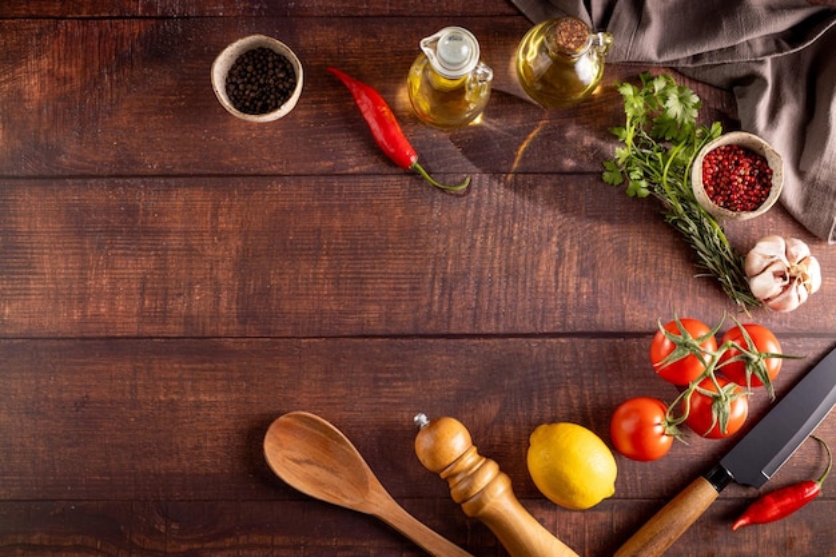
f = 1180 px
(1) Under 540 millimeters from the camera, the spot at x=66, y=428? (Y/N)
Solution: N
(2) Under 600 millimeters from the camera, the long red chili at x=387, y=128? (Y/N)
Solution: N
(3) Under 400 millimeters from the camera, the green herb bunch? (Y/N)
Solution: N
